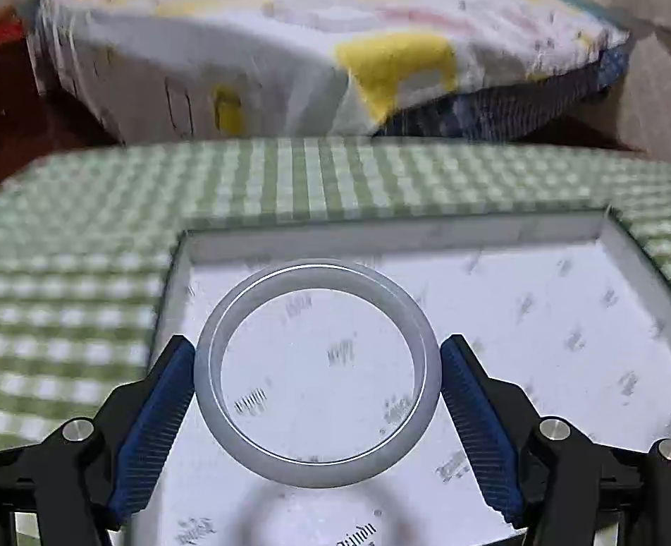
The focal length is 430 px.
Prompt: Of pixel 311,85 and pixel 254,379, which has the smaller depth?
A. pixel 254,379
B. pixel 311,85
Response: A.

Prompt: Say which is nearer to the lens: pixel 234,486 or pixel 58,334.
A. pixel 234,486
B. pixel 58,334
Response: A.

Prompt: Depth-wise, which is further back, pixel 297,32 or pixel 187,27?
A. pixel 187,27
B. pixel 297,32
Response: A.

